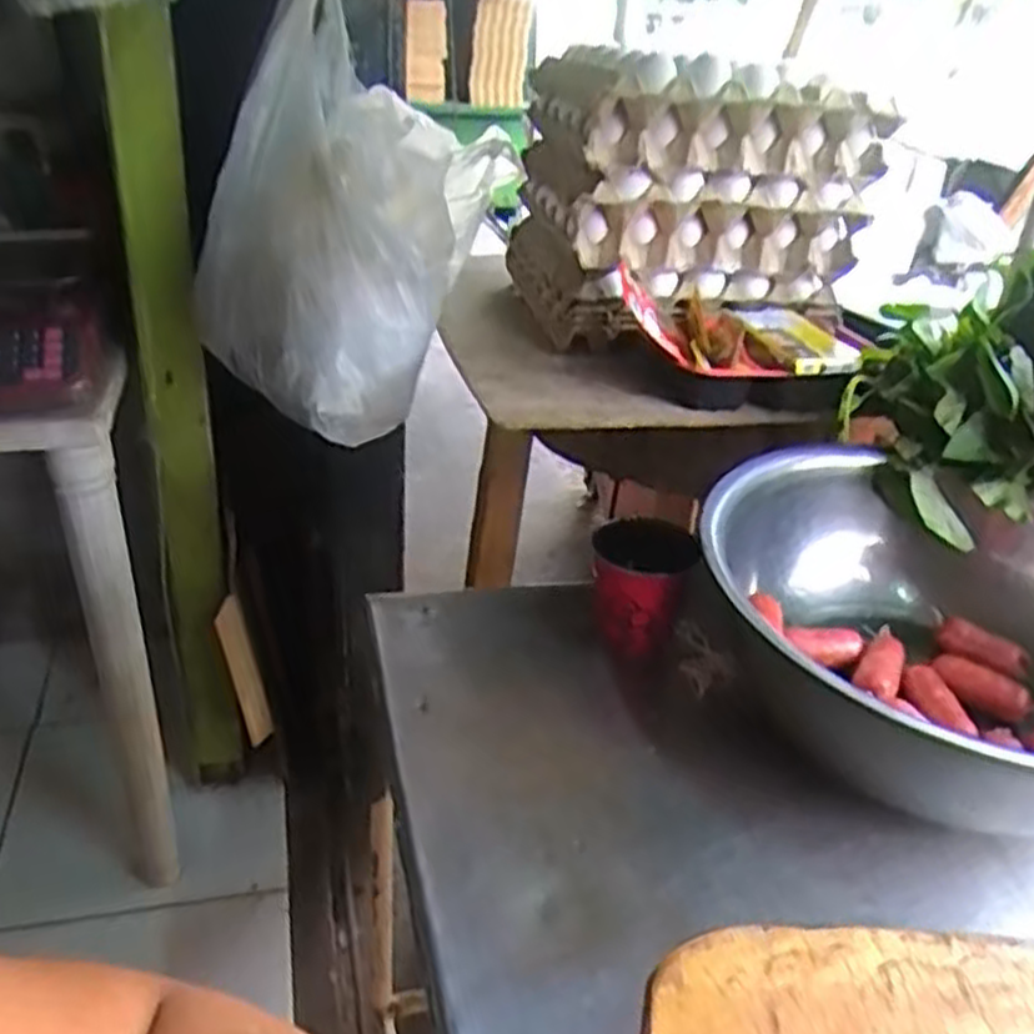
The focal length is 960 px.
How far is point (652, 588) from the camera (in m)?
0.710
